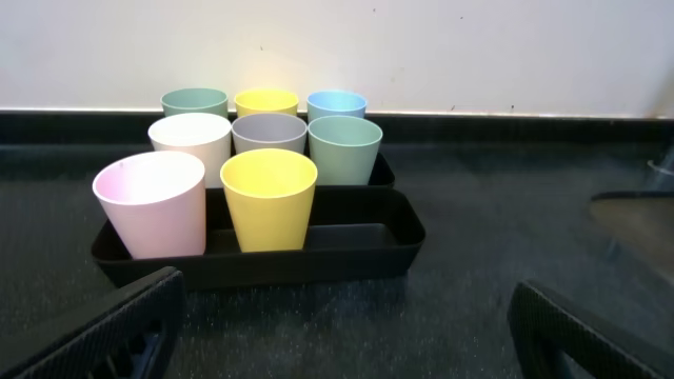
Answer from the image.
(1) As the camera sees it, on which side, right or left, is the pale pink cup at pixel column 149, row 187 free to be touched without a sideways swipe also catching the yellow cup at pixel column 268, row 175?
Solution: left
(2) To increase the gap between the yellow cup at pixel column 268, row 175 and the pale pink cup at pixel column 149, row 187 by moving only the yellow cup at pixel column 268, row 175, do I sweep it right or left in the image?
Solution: right
